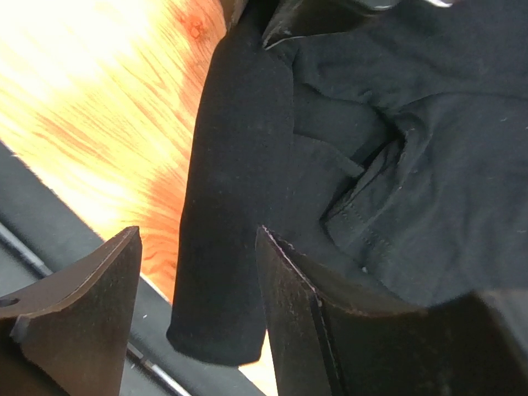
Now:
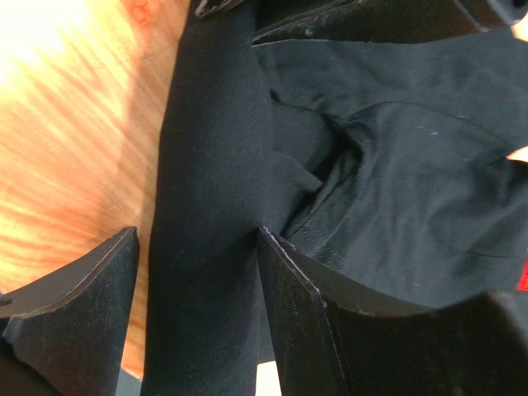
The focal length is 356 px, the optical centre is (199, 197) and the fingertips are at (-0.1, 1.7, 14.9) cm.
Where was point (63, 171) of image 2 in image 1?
[134, 145]
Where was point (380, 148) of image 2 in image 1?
[431, 137]
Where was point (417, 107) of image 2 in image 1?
[496, 98]
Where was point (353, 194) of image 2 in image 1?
[394, 180]
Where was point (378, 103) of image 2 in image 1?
[434, 95]
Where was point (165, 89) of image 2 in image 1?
[202, 87]
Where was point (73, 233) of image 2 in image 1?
[138, 191]
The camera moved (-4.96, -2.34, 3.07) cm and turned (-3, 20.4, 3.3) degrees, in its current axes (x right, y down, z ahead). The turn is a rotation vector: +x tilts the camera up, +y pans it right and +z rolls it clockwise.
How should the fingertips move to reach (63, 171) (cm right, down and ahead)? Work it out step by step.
In image 1: (134, 145)
Lens distortion: small
With the camera's turn undone = (134, 145) rotated by (3, -20.4, -3.3) degrees = (-18, 125)
Parallax in x = -18 - 63 = -81 px
Pixels from centre = -18 - 199 = -217 px
Depth = (focal length * move right - pixels from centre * move ahead) / parallax = (356 * (-4.96) - (-217) * 3.07) / (-81) = (-1765.76 - (-666.19)) / (-81) = -1099.57 / (-81) = 13.6 cm
Right of the camera = (x - centre x) * depth / focal length = (63 - 199) * 13.6 / 356 = -5.2 cm
Down from the camera = (y - centre y) * depth / focal length = (171 - 197) * 13.6 / 356 = -1.0 cm
Offset = (right, down, depth) - fingertips = (-5.2, -1.0, 13.6) - (-0.1, 1.7, 14.9) = (-5.1, -2.7, -1.3) cm
Between the fingers? no
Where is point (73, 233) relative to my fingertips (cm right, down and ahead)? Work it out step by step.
In image 1: (138, 191)
Lens distortion: small
With the camera's turn undone = (138, 191) rotated by (3, -20.4, -3.3) degrees = (-9, 178)
Parallax in x = -9 - 73 = -82 px
Pixels from centre = -9 - 199 = -208 px
Depth = (focal length * move right - pixels from centre * move ahead) / parallax = (356 * (-4.96) - (-208) * 3.07) / (-82) = (-1765.76 - (-638.56)) / (-82) = -1127.2 / (-82) = 13.7 cm
Right of the camera = (x - centre x) * depth / focal length = (73 - 199) * 13.7 / 356 = -4.8 cm
Down from the camera = (y - centre y) * depth / focal length = (233 - 197) * 13.7 / 356 = 1.4 cm
Offset = (right, down, depth) - fingertips = (-4.8, 1.4, 13.7) - (-0.1, 1.7, 14.9) = (-4.7, -0.3, -1.2) cm
Between the fingers? maybe
